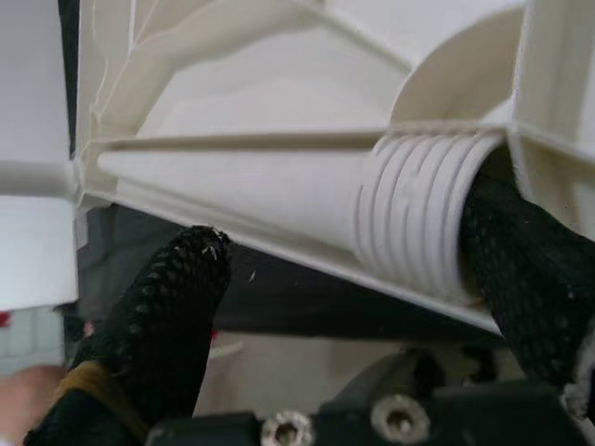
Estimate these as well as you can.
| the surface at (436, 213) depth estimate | 77 mm |
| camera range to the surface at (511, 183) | 78 mm |
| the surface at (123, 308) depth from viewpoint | 66 mm |
